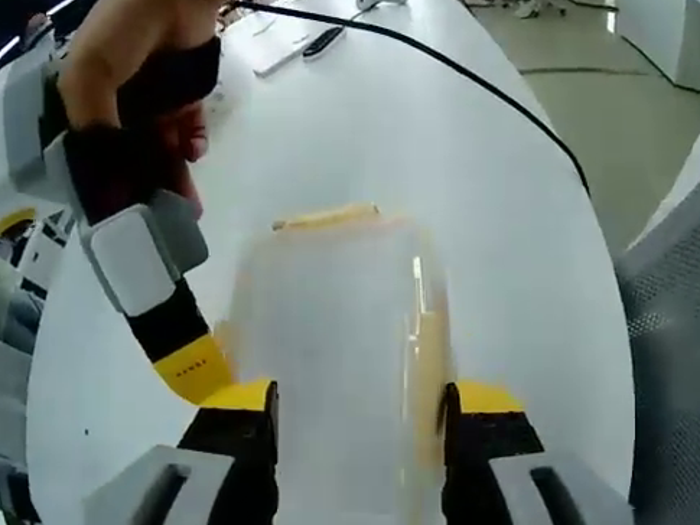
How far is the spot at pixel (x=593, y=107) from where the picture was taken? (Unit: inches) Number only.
41.7
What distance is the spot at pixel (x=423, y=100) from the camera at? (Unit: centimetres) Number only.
29.6
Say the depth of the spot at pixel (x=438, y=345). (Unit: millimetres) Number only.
182
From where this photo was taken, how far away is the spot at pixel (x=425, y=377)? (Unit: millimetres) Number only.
176
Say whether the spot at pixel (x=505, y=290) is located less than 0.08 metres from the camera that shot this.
Nope.
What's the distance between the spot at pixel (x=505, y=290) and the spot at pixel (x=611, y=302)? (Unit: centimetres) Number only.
7.8
